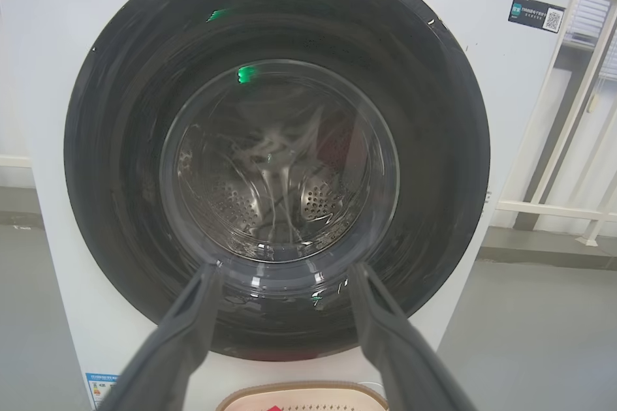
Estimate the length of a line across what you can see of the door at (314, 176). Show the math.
Actual size ~ 48.2 cm
Opposite edges: (65, 176), (487, 176)
Size in the image = 487 - 65 = 422 px
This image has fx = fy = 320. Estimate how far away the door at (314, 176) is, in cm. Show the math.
Depth = focal length * actual size / size in the image = 320 * 48.2 / 422 = 36.5 cm
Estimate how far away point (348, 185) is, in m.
0.443
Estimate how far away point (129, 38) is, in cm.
29.8
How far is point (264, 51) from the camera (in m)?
0.327
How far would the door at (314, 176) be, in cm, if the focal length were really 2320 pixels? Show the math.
Depth = focal length * actual size / size in the image = 2320 * 48.2 / 422 = 265.0 cm
